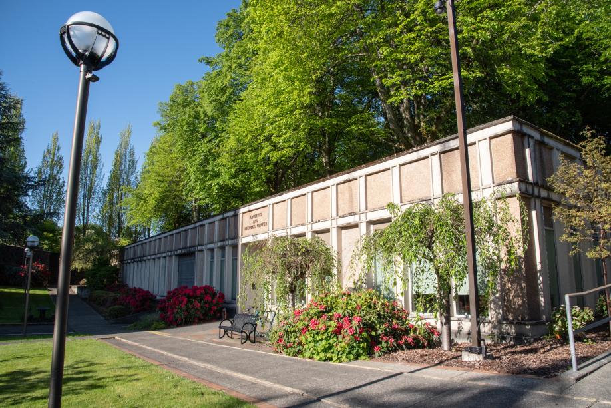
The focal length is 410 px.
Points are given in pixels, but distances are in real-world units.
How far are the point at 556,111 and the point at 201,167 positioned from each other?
838 inches

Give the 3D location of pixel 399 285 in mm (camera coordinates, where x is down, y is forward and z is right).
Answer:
(2304, 11594, 2632)

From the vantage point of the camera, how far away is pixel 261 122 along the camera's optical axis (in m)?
22.5

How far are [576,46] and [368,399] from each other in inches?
985

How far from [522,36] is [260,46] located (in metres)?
12.1

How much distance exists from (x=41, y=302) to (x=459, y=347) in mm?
31407

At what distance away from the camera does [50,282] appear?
51.5 metres

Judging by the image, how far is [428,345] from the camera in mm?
9602

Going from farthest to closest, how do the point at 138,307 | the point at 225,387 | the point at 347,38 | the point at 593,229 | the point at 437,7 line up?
the point at 138,307
the point at 347,38
the point at 593,229
the point at 437,7
the point at 225,387

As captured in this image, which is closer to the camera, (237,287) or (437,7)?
(437,7)

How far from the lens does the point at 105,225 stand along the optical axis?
5703 cm

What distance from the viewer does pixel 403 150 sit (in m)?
19.7

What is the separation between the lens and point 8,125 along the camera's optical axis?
25.9 m

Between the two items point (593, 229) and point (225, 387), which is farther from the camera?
point (593, 229)

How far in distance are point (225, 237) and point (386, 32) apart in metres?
12.7

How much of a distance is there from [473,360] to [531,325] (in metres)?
2.16

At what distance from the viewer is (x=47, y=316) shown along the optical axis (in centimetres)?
2467

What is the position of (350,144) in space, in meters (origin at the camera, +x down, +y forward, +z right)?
(-3.60, 24.77, 2.70)

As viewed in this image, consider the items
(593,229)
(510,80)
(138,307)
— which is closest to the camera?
(593,229)

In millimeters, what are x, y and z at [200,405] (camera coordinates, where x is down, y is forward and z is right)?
(2718, 5570, -1426)

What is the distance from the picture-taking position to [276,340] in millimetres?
10578

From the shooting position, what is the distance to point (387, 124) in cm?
2467

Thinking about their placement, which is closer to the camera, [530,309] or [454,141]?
[530,309]
